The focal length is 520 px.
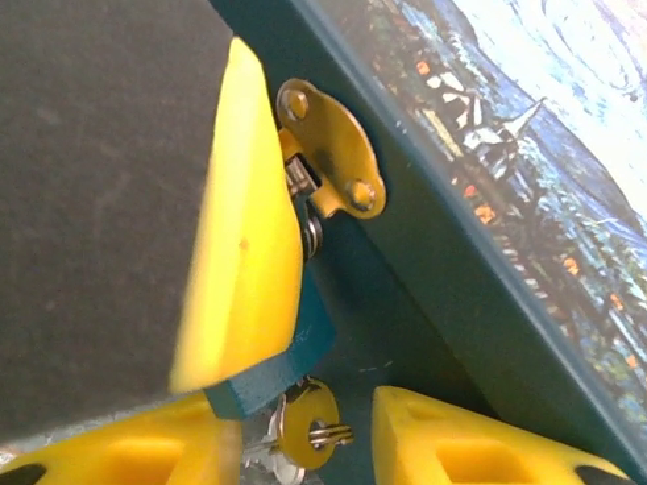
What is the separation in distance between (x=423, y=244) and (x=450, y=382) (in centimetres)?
2.5

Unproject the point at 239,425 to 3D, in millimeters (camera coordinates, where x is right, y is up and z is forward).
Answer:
(-14, -31, 88)

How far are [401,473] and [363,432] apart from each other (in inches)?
1.24

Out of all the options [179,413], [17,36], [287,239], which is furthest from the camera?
[179,413]

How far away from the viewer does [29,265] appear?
0.100ft

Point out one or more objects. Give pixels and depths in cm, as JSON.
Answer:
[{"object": "small round-headed metal key", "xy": [310, 434], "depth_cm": 8.9}]

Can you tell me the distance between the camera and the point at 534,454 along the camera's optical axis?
0.229ft

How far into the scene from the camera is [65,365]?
0.102 feet

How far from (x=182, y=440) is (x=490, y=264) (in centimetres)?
4.9

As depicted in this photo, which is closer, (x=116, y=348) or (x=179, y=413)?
(x=116, y=348)

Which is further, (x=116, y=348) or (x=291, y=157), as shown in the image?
(x=291, y=157)

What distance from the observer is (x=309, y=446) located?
89 mm

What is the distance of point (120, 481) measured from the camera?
2.89 inches

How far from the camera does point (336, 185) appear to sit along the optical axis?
0.258 feet

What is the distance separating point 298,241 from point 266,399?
0.92 inches

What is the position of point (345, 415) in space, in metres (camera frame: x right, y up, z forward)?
(0.004, -0.034, 0.102)

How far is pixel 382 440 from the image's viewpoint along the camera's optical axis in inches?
3.35

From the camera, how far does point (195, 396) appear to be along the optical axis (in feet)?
0.282
